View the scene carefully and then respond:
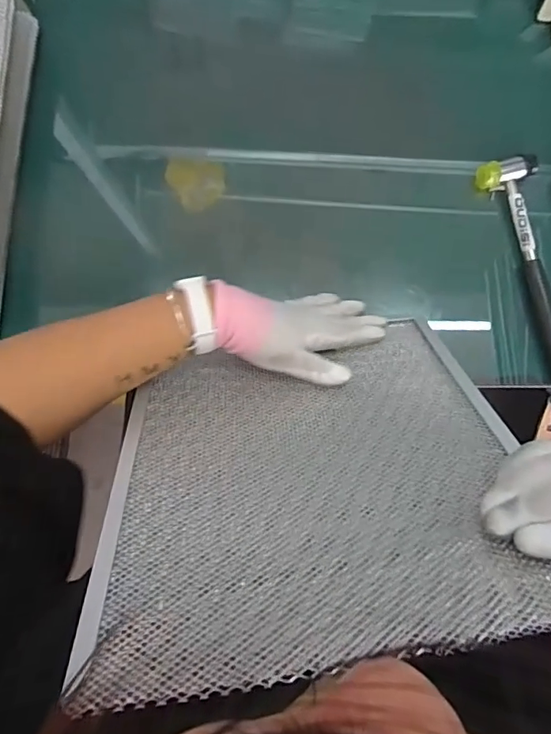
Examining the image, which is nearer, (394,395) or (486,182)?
(394,395)

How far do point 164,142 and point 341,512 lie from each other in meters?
0.876

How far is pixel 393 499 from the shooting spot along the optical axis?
0.310 metres

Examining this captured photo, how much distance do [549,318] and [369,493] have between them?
32.2 cm

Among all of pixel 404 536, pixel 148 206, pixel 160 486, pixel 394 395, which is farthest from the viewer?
pixel 148 206

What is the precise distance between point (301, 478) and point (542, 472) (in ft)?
0.487

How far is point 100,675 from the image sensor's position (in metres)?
0.234

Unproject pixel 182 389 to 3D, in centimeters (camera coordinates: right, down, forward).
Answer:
(-8.0, 2.1, 42.8)

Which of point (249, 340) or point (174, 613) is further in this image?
point (249, 340)

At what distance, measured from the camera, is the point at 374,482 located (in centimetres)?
32.2

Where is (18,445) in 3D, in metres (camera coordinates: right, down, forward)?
(-0.177, 0.055, 0.346)

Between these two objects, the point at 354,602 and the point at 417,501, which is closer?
the point at 354,602

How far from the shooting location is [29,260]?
0.567 metres

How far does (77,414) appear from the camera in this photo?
378mm

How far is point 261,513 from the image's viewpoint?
31.1 centimetres

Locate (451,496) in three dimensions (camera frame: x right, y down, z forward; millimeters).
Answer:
(112, 83, 305)

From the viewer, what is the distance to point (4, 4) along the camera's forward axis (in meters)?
0.470

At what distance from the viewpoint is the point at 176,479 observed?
13.52 inches

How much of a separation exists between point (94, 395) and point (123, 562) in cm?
14.0

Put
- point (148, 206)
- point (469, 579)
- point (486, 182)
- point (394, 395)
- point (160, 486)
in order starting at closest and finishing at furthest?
point (469, 579) → point (160, 486) → point (394, 395) → point (486, 182) → point (148, 206)

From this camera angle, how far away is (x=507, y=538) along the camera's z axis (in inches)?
10.30

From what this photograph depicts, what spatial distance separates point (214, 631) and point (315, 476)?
12.0cm

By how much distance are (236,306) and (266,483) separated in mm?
151
